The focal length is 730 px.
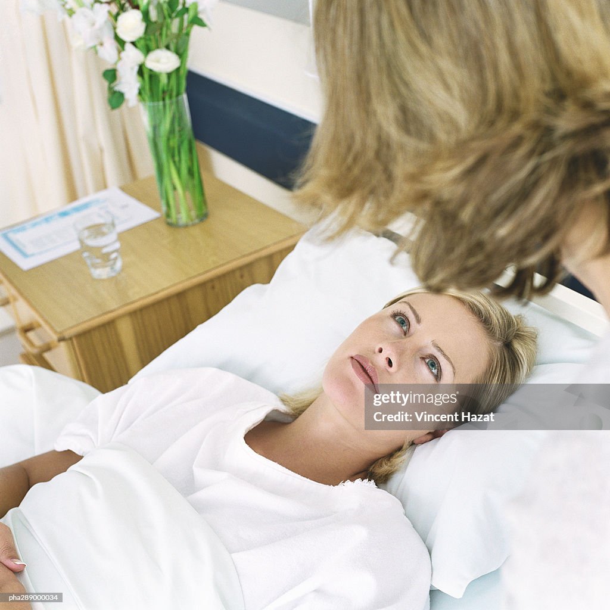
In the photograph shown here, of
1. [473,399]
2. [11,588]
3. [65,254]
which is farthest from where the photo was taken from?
[65,254]

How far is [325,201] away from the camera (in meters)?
0.74

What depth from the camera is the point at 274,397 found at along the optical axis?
1.49 meters

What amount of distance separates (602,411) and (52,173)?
217 cm

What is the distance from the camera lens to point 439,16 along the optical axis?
611 millimetres

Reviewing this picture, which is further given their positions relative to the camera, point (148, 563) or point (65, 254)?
point (65, 254)

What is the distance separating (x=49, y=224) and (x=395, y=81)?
1705 mm

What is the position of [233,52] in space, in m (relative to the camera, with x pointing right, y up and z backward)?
(-0.21, 0.76, -2.19)

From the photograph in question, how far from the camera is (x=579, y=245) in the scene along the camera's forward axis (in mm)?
652

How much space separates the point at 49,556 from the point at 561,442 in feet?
2.74

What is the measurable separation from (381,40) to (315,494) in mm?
829

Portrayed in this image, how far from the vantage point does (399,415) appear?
4.14ft

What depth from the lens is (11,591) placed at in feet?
3.47

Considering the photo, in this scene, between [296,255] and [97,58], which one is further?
[97,58]

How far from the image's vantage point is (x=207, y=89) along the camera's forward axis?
2.34 m

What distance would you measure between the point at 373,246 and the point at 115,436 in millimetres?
663

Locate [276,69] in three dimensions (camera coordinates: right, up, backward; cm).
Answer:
(-8, 66, -203)

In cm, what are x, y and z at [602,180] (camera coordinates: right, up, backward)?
(25, 10, -61)

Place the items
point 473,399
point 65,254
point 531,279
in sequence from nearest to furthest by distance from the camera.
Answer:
point 531,279 → point 473,399 → point 65,254

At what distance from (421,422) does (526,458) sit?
198mm

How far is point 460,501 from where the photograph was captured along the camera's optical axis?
44.4 inches

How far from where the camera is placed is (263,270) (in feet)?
6.39

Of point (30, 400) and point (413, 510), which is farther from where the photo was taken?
point (30, 400)
